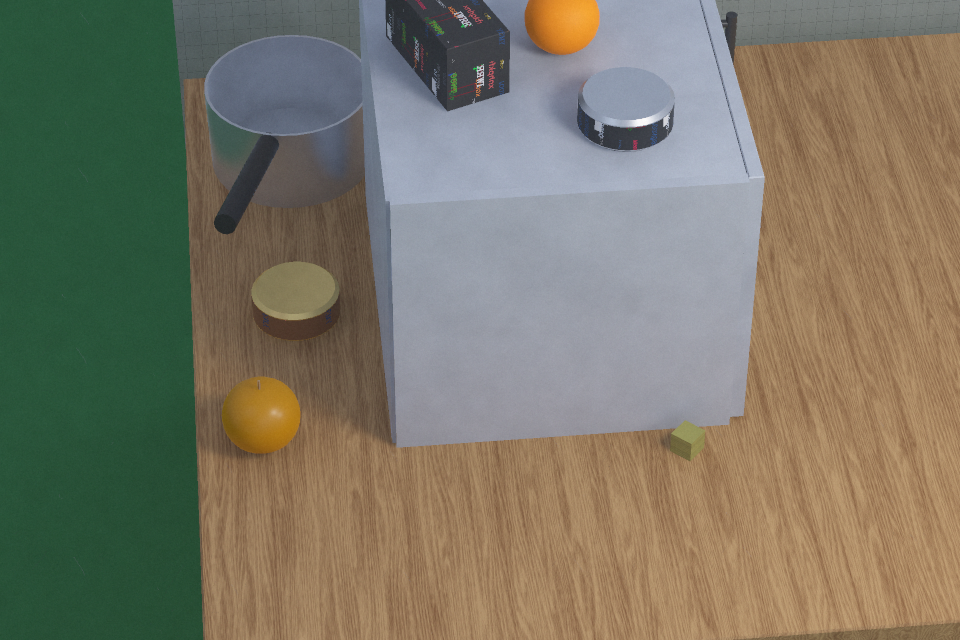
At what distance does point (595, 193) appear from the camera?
93.95 inches

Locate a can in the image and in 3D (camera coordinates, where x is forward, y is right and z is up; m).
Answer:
[625,109], at (2.415, 0.127, 0.183)

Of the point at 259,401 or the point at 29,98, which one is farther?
the point at 29,98

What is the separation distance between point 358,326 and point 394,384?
18.2 cm

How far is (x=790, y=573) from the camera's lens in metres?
2.449

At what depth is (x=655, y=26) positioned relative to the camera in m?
2.566

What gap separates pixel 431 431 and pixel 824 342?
0.403 meters

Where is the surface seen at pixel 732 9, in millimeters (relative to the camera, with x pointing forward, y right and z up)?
(3218, 293, 360)

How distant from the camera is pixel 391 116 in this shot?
2465 millimetres

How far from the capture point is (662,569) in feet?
8.045

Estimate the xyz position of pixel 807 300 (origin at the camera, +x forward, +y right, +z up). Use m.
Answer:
(2.720, 0.321, 0.019)

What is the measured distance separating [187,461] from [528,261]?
1.119 m

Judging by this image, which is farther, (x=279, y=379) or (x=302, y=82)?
(x=302, y=82)

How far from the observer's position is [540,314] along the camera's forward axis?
8.115 ft

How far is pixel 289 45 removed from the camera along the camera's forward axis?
113.80 inches

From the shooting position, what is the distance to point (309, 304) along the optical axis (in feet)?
8.733

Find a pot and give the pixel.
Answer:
(284, 103)

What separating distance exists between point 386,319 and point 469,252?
14.0 cm

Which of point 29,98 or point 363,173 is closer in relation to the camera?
point 363,173
